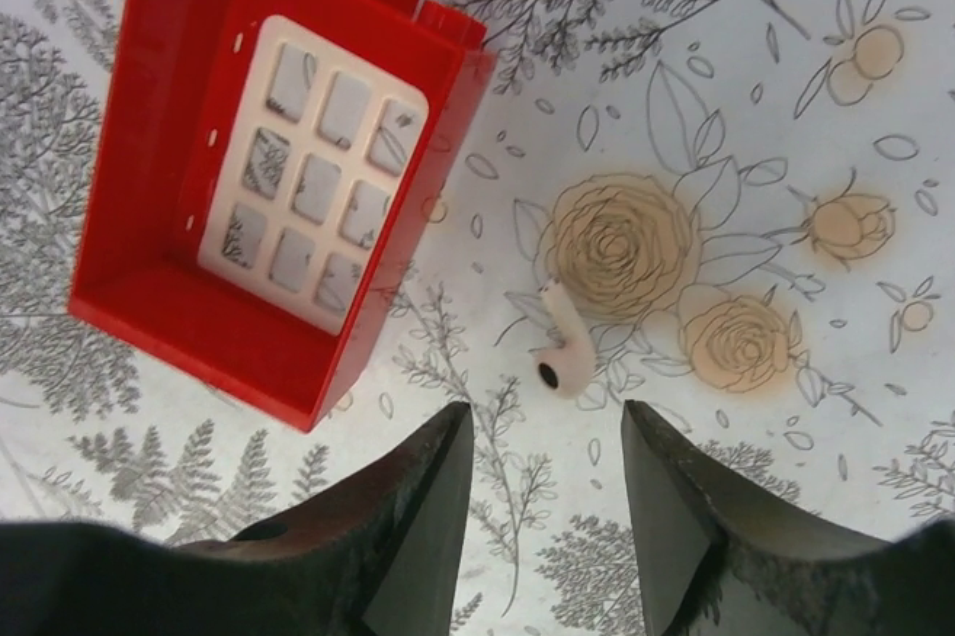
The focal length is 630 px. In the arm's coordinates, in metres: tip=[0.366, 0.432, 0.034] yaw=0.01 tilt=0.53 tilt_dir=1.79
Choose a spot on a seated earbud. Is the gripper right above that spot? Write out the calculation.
Seated earbud: at (563, 362)
Going straight down, the gripper lands at: (558, 369)
Offset right in the image ≈ 0.001 m
Offset up in the image ≈ 0.002 m
Image right, in the arm's axes = (cos(yaw), sin(yaw)) = (cos(0.01), sin(0.01)) = (1.000, 0.010)
Image up, in the arm's axes = (-sin(yaw), cos(yaw)) = (-0.010, 1.000)
Move = offset right × image right + offset up × image up = 0.001 × (1.000, 0.010) + 0.002 × (-0.010, 1.000) = (0.001, 0.002) m
Goal = tip + move = (0.366, 0.432) + (0.001, 0.002) = (0.367, 0.434) m
Length of the move = √(0.001² + 0.002²) = 0.002 m
Lined up (within 0.02 m)? 0.002 < 0.02, so yes
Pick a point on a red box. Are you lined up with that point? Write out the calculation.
Red box: at (242, 340)
Going straight down, the gripper lands at: (558, 369)
Offset right in the image ≈ -0.078 m
Offset up in the image ≈ 0.014 m
Image right, in the arm's axes = (cos(yaw), sin(yaw)) = (cos(0.01), sin(0.01)) = (1.000, 0.010)
Image up, in the arm's axes = (-sin(yaw), cos(yaw)) = (-0.010, 1.000)
Move = offset right × image right + offset up × image up = -0.078 × (1.000, 0.010) + 0.014 × (-0.010, 1.000) = (-0.078, 0.013) m
Goal = tip + move = (0.366, 0.432) + (-0.078, 0.013) = (0.288, 0.445) m
Length of the move = √((-0.078)² + 0.013²) = 0.079 m
Lined up (within 0.02 m)? 0.079 ≥ 0.02, so no
